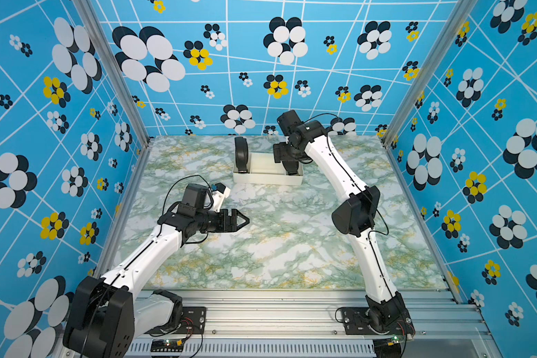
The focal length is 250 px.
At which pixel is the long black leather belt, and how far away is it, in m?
(242, 148), 0.970 m
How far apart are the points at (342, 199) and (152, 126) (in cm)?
94.2
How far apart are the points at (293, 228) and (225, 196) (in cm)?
32.5
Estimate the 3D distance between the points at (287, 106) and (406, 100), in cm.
50.0
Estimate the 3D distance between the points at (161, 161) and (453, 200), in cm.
115.0
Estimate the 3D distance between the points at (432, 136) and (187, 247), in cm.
101.2
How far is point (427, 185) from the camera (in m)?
1.002
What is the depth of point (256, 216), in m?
0.977
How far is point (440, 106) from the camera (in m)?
0.929
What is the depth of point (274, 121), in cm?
119.6
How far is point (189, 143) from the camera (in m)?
1.226
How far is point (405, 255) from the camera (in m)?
0.877
